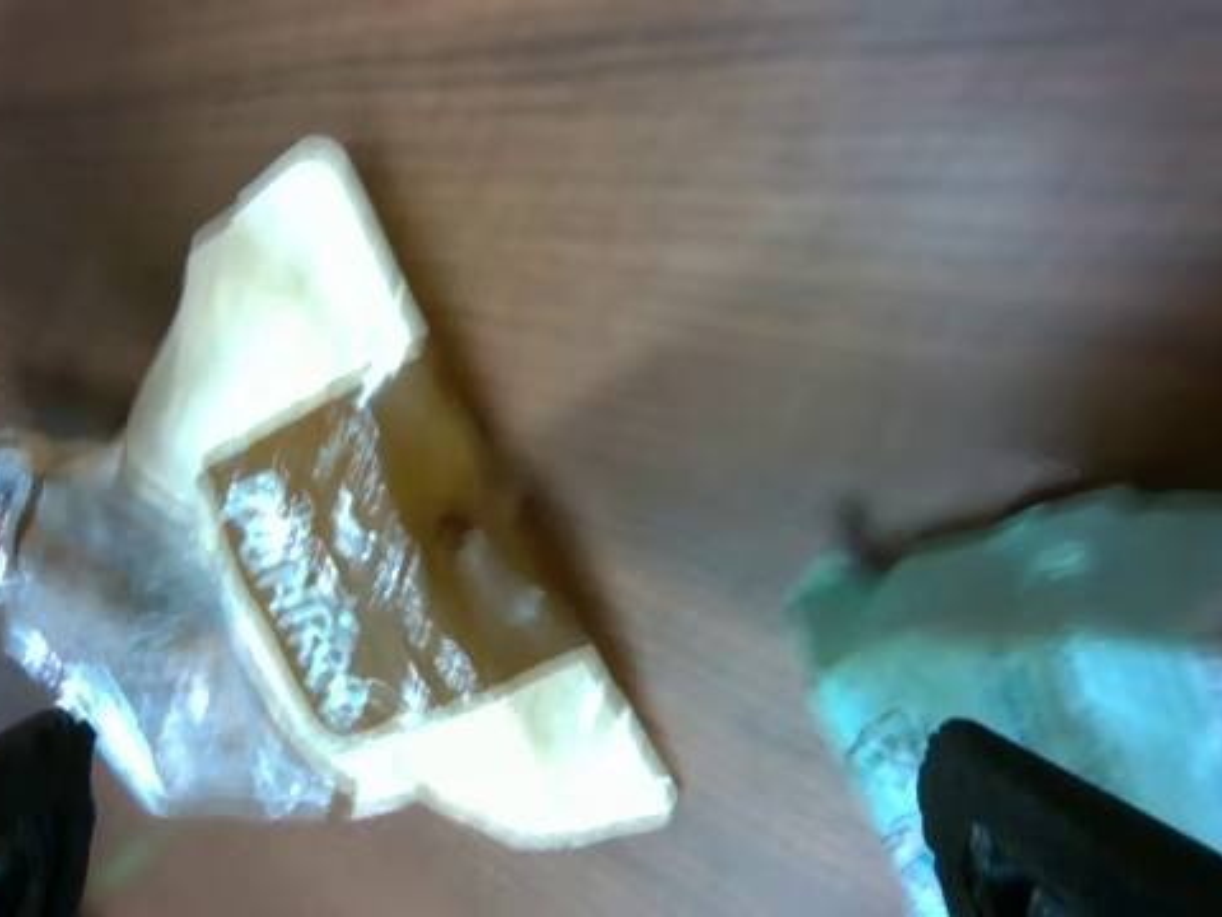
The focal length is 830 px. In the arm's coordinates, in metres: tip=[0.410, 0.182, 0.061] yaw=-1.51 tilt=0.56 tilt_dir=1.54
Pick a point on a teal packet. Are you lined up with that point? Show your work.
Teal packet: at (1121, 625)
Spot straight below the gripper: (728, 533)
Error right in the picture ≈ 0.057 m
Error up in the picture ≈ 0.011 m (as if seen from straight overhead; perspective puts the point's pixel below the landing spot)
Picture right, in the arm's axes = (cos(yaw), sin(yaw)) = (cos(-1.51), sin(-1.51)) = (0.061, -0.998)
Picture up, in the arm's axes = (-sin(yaw), cos(yaw)) = (0.998, 0.061)
Move = error right × picture right + error up × picture up = 0.057 × (0.061, -0.998) + 0.011 × (0.998, 0.061) = (0.014, -0.056) m
Target = tip + move = (0.410, 0.182) + (0.014, -0.056) = (0.424, 0.126) m
Length of the move = √(0.014² + (-0.056)²) = 0.058 m
Lined up (within 0.02 m)? 0.058 ≥ 0.02, so no
